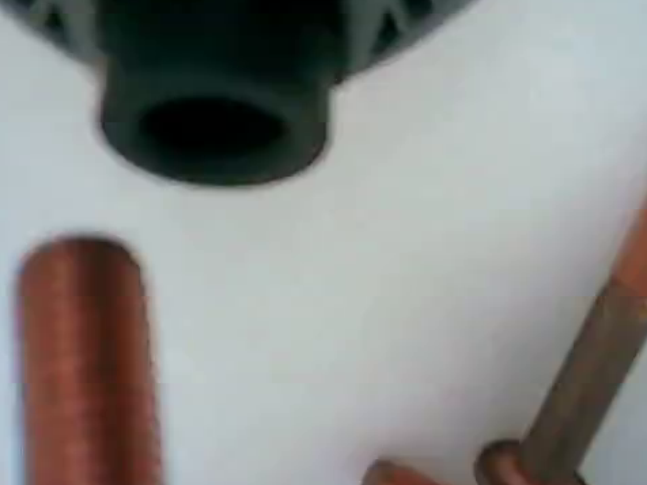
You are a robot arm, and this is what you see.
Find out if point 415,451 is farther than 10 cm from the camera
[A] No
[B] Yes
[B] Yes
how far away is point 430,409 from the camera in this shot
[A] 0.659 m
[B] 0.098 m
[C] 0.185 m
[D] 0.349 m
[C] 0.185 m
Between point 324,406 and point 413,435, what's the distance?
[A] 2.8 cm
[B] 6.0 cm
[A] 2.8 cm
